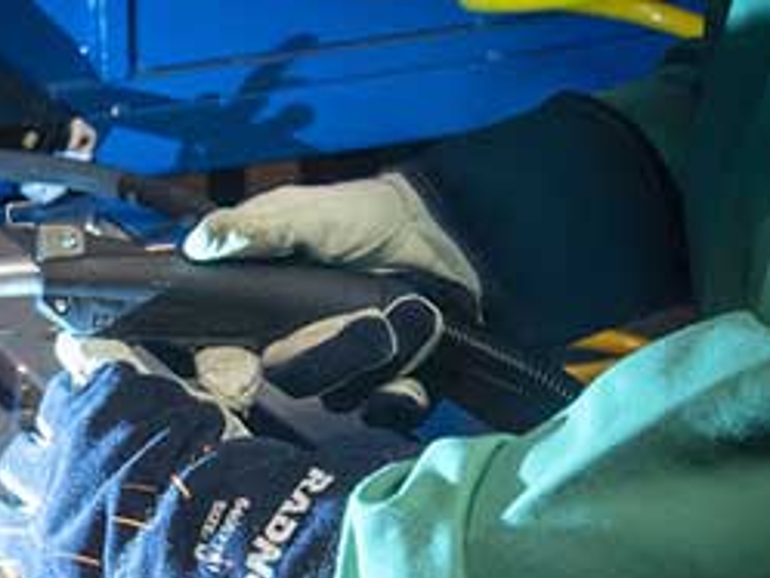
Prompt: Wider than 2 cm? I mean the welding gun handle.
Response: yep

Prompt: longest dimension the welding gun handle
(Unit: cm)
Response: 19.8 cm

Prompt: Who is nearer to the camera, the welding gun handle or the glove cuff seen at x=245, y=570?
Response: the glove cuff

